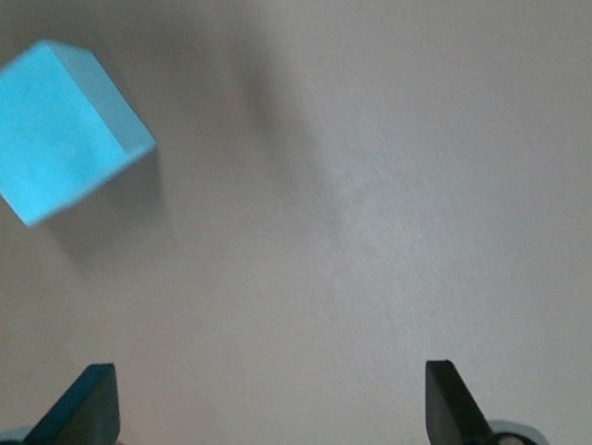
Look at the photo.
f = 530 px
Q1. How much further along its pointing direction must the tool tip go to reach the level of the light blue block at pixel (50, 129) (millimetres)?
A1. 79mm

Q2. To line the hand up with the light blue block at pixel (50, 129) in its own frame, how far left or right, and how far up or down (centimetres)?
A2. 10.3cm left, 7.3cm up

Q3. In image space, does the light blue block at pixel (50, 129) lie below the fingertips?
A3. no

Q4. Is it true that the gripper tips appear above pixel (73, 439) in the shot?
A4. yes

